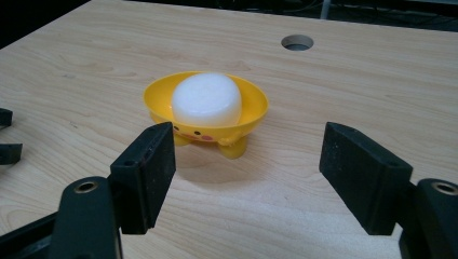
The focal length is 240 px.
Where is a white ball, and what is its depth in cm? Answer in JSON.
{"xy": [205, 98], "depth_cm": 20.9}
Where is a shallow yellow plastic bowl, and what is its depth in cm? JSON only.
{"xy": [228, 136], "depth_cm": 20.5}
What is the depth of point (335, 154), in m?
0.093
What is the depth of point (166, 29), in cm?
44.7
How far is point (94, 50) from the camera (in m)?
0.427
